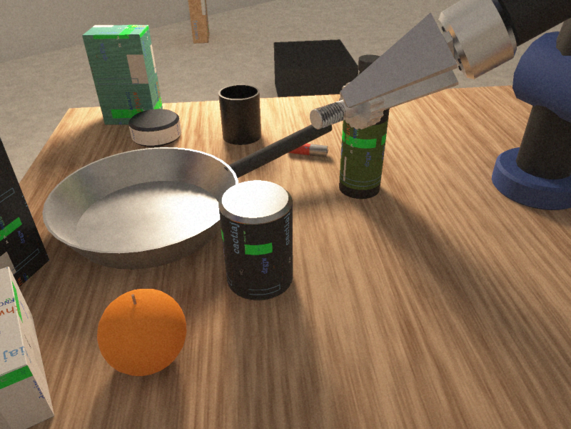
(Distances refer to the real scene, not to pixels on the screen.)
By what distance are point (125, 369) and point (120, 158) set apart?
369mm

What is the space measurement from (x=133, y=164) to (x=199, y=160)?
0.097m

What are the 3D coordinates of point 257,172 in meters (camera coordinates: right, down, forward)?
(-0.043, -0.064, 0.727)

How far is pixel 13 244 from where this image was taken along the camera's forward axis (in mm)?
513

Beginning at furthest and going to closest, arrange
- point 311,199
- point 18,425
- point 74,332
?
1. point 311,199
2. point 74,332
3. point 18,425

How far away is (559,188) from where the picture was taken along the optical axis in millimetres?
617

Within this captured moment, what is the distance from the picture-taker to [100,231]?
60.7cm

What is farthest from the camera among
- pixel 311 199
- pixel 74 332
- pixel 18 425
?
pixel 311 199

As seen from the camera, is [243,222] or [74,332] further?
[74,332]

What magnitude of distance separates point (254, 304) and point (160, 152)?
309 mm

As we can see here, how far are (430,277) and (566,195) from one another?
23.8cm

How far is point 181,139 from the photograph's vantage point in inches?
32.29

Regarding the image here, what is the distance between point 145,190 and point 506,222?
0.494 meters

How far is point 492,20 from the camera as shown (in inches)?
15.45

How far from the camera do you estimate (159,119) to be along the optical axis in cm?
80.5

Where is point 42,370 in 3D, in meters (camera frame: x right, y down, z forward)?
(-0.220, 0.140, 0.430)

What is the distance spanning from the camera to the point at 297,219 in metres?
0.628

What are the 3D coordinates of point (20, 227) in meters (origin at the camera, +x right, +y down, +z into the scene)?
(-0.288, 0.014, 0.517)

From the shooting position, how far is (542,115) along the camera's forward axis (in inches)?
23.77

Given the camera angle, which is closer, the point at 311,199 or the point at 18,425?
the point at 18,425

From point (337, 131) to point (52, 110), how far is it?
2.123m

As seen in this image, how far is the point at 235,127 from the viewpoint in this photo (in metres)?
0.784
